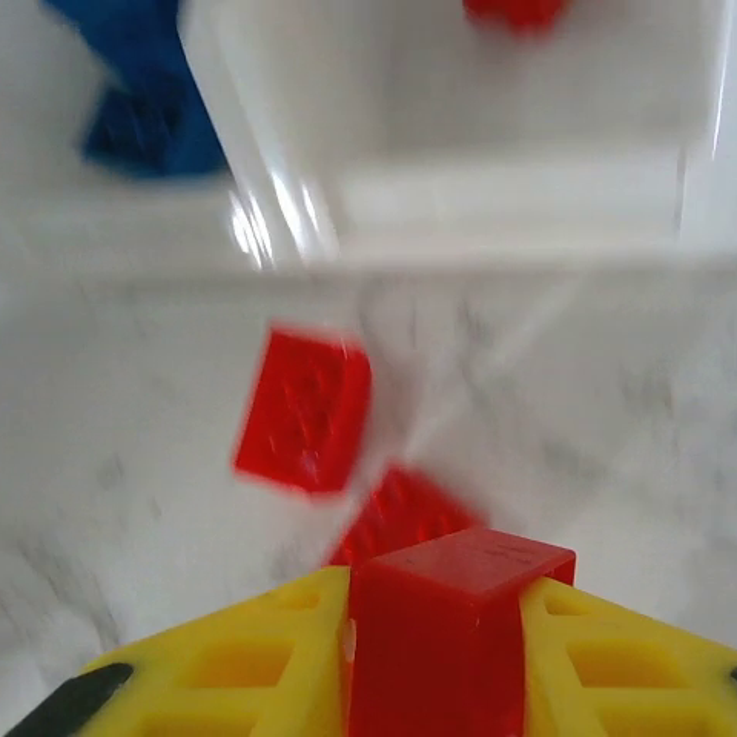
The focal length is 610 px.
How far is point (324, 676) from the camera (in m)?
0.064
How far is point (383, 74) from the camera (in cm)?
21.0
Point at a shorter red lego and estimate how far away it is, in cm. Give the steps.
Location: (300, 441)
Edge pixels: (288, 484), (328, 339)
Apparent size = √((328 - 288)² + (484 - 339)²) = 150 px
True size ≈ 4.5 cm
Distance from the camera = focal length × true size / apparent size = 610 × 4.5 / 150 = 18.3 cm
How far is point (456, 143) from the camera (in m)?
0.202
